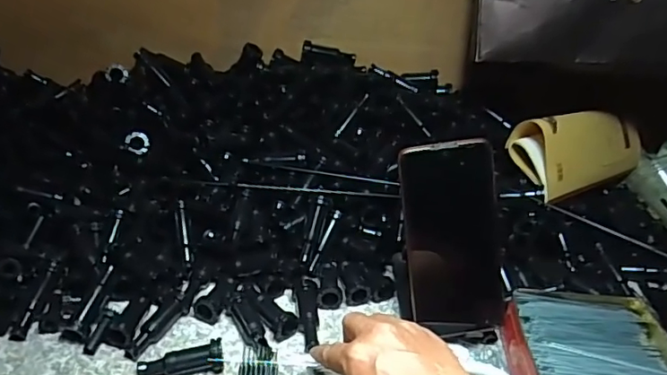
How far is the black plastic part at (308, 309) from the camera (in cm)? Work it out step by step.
Edge pixels: (304, 276), (306, 352)
True size parallel to the image plane ≈ 6.9 cm
Size in pixels = √((306 - 304)² + (352 - 276)²) = 76 px
Focal length ≈ 550 px
Distance = focal length × true size / size in pixels = 550 × 6.9 / 76 = 49.9 cm
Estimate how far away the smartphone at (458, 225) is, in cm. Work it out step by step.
Edge pixels: (439, 142), (454, 337)
True size parallel to the image plane ≈ 16.3 cm
Size in pixels = √((454 - 439)² + (337 - 142)²) = 196 px
Distance = focal length × true size / size in pixels = 550 × 16.3 / 196 = 45.7 cm
